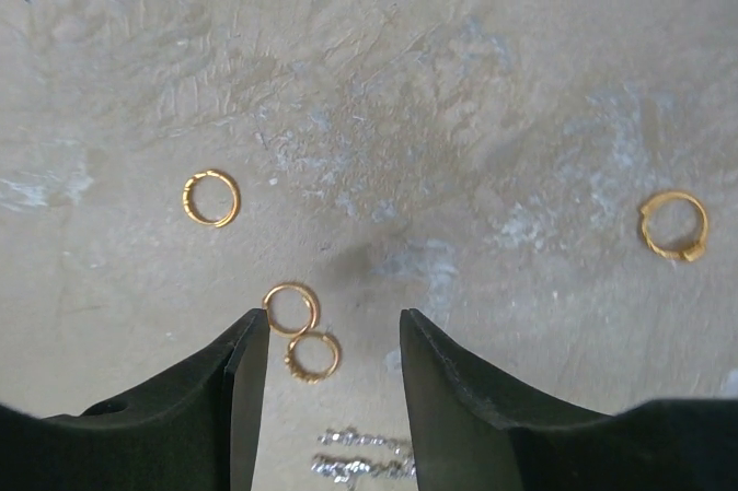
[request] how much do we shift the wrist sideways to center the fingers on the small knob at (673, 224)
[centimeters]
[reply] 11.9 to the right
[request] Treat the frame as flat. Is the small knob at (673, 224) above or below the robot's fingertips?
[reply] above
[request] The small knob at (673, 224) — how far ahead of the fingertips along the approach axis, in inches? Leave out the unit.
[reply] 1.3
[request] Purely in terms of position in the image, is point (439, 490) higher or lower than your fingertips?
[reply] lower
